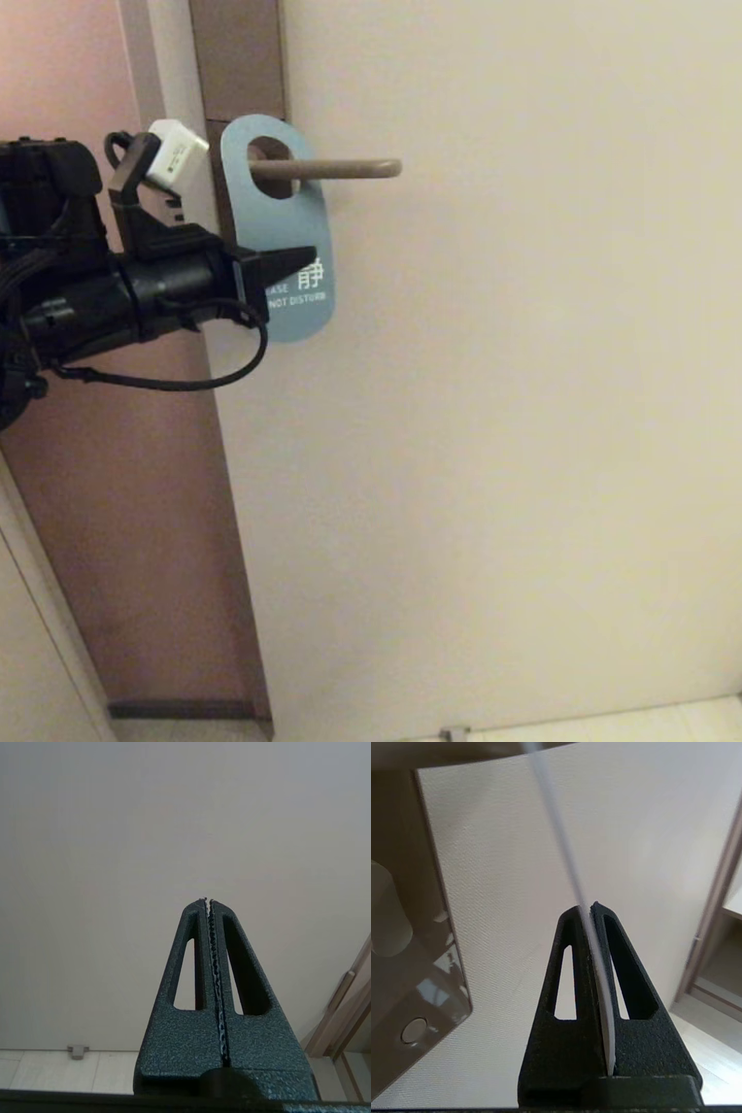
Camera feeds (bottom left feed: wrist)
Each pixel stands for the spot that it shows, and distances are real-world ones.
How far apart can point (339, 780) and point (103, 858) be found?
372 millimetres

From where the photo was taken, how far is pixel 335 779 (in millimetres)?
473

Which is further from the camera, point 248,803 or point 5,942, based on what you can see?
point 5,942

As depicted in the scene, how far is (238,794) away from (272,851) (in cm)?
11.1

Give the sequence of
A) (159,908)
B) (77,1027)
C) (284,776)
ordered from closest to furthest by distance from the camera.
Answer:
(284,776)
(159,908)
(77,1027)

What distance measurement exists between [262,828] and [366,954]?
1.210 feet

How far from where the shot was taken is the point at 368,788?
48.3cm

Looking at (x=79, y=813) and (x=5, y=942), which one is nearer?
(x=79, y=813)

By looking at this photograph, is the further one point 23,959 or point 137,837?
point 23,959

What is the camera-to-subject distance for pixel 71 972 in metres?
0.68

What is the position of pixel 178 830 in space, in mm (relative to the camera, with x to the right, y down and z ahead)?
(-11, -151, 508)

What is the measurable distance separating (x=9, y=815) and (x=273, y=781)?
0.39m

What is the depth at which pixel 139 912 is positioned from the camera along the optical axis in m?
0.60

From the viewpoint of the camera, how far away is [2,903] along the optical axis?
57.2 centimetres

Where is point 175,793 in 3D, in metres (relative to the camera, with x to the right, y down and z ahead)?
(-0.015, -0.195, 0.474)

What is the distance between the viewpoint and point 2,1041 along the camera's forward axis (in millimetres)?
836

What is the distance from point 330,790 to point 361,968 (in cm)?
39.5

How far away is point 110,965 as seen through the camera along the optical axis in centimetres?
67.8

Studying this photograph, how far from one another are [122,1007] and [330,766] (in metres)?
0.62

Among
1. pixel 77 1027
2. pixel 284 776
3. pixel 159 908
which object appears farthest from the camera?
pixel 77 1027

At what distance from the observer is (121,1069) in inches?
32.79

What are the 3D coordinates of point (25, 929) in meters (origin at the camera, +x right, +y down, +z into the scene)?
(-0.303, 0.004, 0.608)

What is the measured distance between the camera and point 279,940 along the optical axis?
0.66 metres
